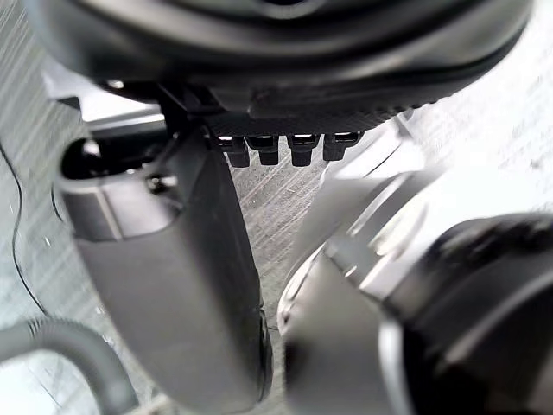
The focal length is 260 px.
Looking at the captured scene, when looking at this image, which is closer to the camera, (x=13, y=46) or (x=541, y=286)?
(x=541, y=286)

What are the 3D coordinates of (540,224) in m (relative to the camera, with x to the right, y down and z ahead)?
(0.139, 0.006, 0.137)

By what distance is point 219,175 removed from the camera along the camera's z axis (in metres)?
0.060

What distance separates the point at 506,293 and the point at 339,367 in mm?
69

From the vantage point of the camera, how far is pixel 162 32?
37 millimetres

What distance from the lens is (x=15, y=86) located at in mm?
719

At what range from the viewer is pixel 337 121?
74 millimetres

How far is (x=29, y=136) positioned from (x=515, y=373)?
1.054 m

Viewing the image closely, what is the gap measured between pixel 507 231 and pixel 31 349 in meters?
1.226

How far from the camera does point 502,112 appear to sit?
1.713 ft

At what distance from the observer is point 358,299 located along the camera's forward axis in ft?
0.406

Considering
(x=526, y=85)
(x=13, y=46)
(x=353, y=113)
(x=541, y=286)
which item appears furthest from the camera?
(x=13, y=46)

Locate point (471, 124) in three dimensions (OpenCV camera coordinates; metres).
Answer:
(0.392, -0.183, 0.535)

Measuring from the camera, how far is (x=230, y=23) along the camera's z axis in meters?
0.038

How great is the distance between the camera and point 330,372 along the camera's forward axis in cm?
10.6

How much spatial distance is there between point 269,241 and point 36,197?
2.276 ft

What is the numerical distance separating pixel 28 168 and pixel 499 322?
1.050 metres

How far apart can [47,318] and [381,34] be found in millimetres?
1114

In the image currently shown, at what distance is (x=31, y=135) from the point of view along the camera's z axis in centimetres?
72.8

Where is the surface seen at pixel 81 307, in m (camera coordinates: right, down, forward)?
(-0.592, 0.281, 0.771)

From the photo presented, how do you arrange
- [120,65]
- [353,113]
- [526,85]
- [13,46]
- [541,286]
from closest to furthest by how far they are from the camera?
[120,65] → [353,113] → [541,286] → [526,85] → [13,46]

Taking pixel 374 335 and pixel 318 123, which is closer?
pixel 318 123

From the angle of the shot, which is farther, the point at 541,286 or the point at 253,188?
the point at 253,188
